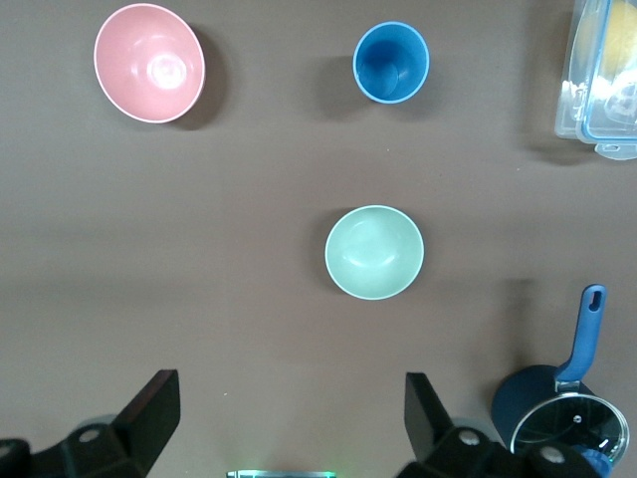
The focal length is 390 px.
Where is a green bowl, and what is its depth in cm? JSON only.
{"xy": [374, 248], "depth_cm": 57.3}
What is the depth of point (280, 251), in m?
0.582
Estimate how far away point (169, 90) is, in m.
0.515
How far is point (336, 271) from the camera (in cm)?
55.6
